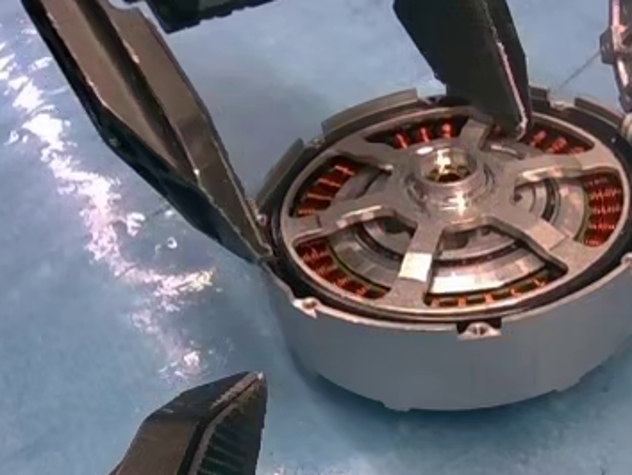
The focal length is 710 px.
I want to know how far the spot at pixel x=468, y=256 is from the camera. Answer in meters. No need to be exact. Tell me briefly.
=> The spot at pixel x=468, y=256 sits about 0.15 m away.
I'd like the distance from the camera to the spot at pixel x=25, y=102. Answer in meters. No need to be exact. Tell me briefly.
=> Roughly 0.34 m from the viewpoint.
Which is nearer to us in this shot, the spot at pixel x=366, y=47 or the spot at pixel x=475, y=58? Tell me briefly.
=> Closer: the spot at pixel x=475, y=58
Not the pixel distance, the real one: how far is the spot at pixel x=391, y=234 from the spot at pixel x=366, y=47, in meters? No need to be exact. Tell me briefly.
=> Approximately 0.17 m.
